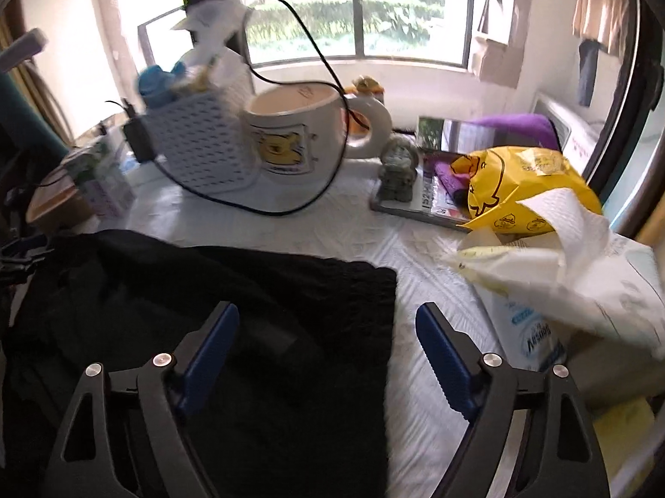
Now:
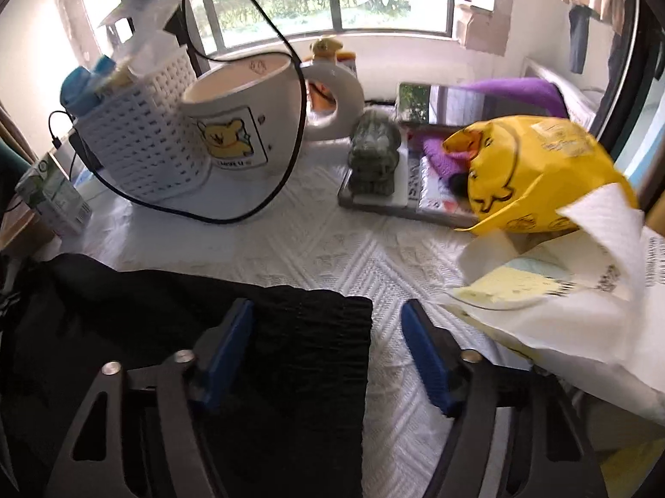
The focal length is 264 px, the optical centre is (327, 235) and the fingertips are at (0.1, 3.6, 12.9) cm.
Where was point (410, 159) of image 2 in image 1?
[425, 177]
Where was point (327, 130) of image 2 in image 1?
[361, 150]
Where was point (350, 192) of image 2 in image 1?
[379, 198]
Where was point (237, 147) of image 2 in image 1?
[290, 156]
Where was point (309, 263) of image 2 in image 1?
[346, 248]
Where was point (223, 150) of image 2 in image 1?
[277, 156]
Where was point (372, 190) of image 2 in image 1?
[395, 197]
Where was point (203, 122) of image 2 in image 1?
[264, 132]
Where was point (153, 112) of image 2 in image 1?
[223, 117]
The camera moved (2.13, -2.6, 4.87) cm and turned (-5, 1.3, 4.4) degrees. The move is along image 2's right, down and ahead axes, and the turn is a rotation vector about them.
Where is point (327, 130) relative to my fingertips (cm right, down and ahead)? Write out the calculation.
Same point in image 1: (361, 150)
Lens distortion: too large to triangulate
Depth by eye ≈ 20.6 cm
Right of the camera ≈ 0.0 cm
Down from the camera ≈ -8.7 cm
From the fingertips = (right, down, depth) − fingertips = (0.0, -8.7, 20.6) − (0.1, 3.6, 12.9) = (-0.1, -12.3, 7.7) cm
Between the fingers? no
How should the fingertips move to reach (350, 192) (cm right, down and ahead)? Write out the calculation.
Same point in image 1: (379, 198)
Lens distortion: small
Without the rotation = (379, 198) rotated by (5, -1.3, -4.4) degrees = (370, 171)
Disparity in y = 171 − 192 = -21 px
Pixels from centre = 171 − 235 = -64 px
Depth = (focal length × move down − pixels from centre × move ahead) ÷ disparity = (264 × (-2.6) − (-64) × 4.87) ÷ (-21) = (-686.4 − (-311.68)) ÷ (-21) = -374.72 ÷ (-21) = 17.8 cm
Right of the camera = (x − centre x) × depth ÷ focal length = (350 − 327) × 17.8 ÷ 264 = 1.6 cm
Down from the camera = (y − centre y) × depth ÷ focal length = (192 − 235) × 17.8 ÷ 264 = -2.9 cm
From the fingertips = (right, down, depth) − fingertips = (1.6, -2.9, 17.8) − (0.1, 3.6, 12.9) = (1.5, -6.5, 4.9) cm
Between the fingers? no
